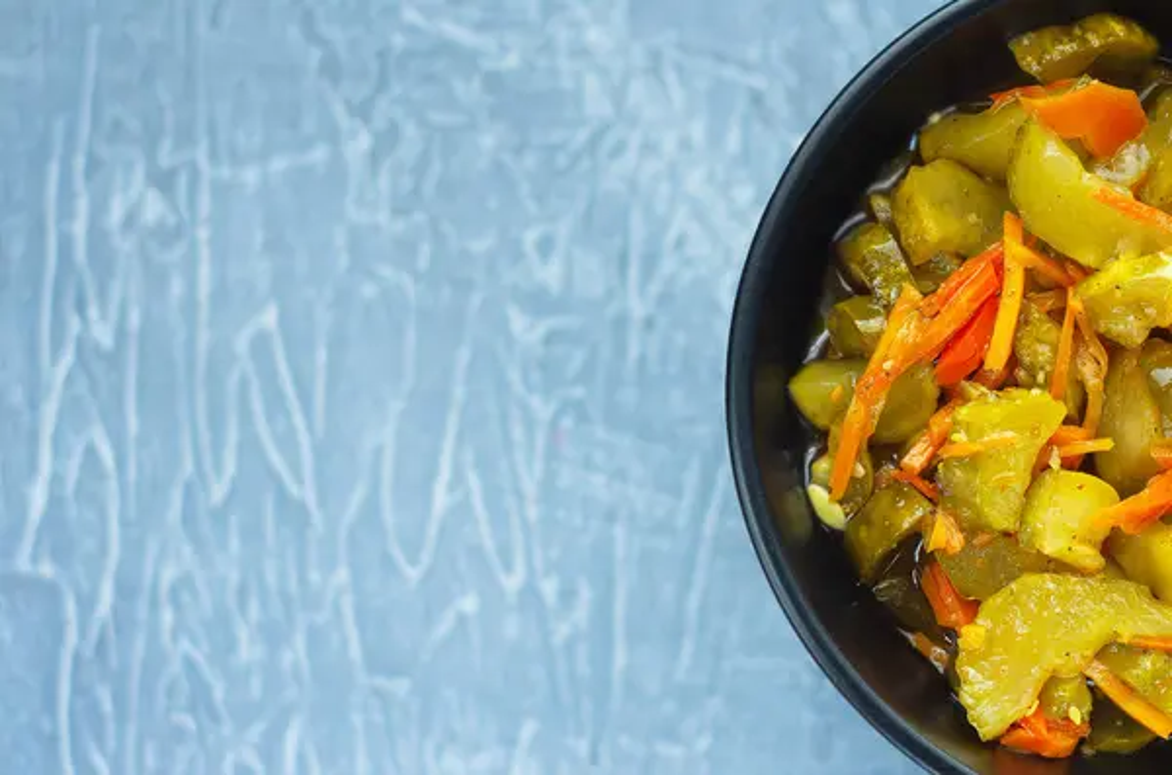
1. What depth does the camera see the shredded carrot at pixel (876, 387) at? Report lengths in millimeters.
About 450 millimeters
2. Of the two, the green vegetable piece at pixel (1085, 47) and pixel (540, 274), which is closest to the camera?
The green vegetable piece at pixel (1085, 47)
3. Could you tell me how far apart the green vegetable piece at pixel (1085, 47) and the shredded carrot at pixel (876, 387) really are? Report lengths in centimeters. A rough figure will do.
About 8 centimeters
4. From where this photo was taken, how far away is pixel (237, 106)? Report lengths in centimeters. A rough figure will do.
About 56 centimeters
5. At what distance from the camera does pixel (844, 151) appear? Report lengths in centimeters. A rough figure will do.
About 47 centimeters
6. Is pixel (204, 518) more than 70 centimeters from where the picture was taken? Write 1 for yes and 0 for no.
0
